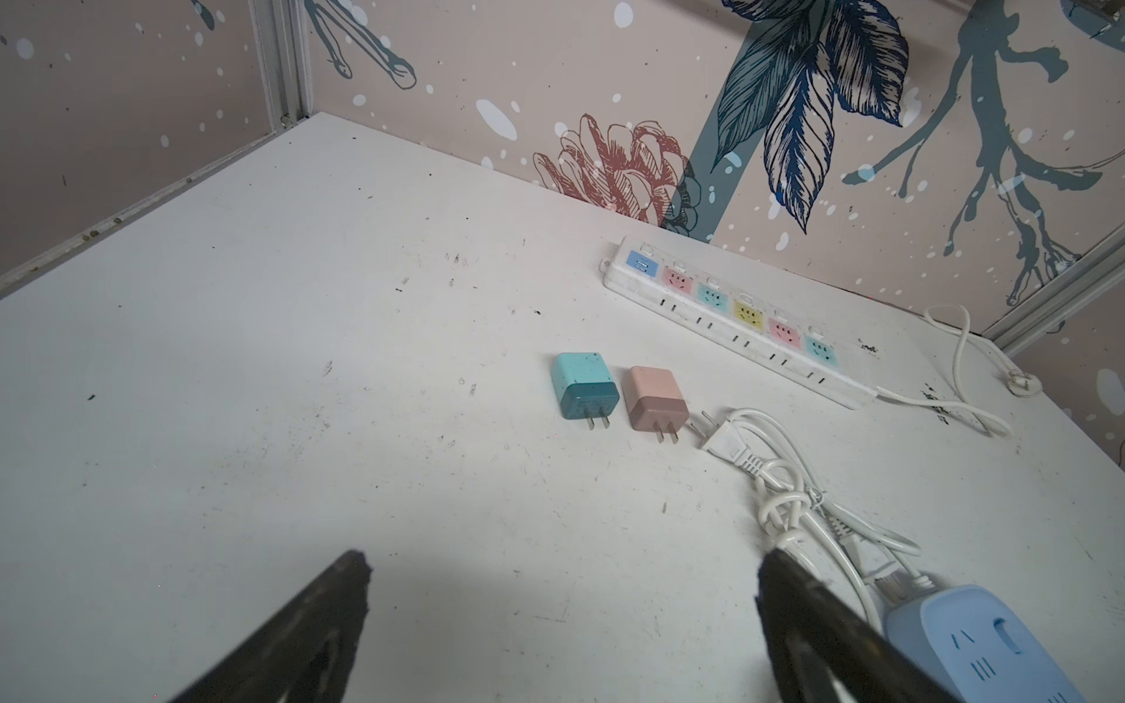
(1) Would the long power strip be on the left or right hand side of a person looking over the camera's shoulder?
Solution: Right
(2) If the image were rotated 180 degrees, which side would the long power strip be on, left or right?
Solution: Left
